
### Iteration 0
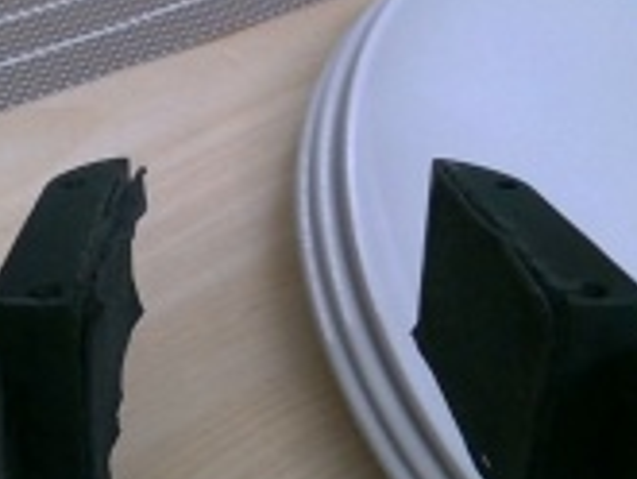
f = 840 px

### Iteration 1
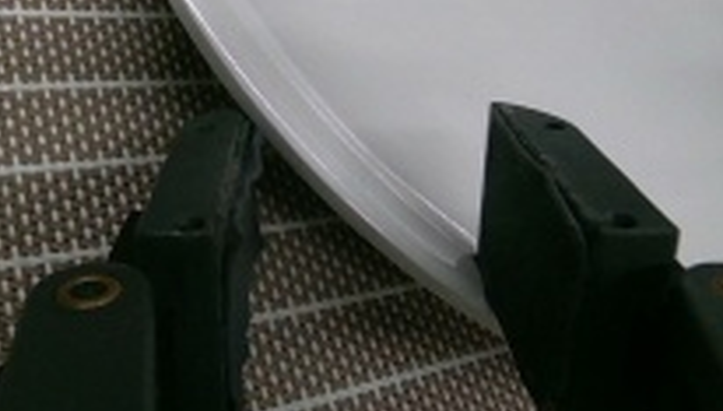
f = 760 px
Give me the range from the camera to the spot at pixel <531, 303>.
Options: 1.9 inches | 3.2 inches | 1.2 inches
3.2 inches
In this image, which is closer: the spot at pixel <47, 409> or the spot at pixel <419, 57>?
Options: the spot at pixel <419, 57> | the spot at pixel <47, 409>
the spot at pixel <47, 409>
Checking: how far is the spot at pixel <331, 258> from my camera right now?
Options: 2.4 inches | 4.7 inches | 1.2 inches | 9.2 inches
4.7 inches
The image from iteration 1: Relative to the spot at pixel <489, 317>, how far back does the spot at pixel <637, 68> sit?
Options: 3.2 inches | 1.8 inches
3.2 inches
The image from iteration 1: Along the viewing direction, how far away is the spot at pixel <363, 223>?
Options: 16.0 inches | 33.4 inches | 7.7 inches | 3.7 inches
3.7 inches
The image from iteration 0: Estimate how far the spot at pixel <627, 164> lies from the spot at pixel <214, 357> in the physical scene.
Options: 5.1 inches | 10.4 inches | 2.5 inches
5.1 inches
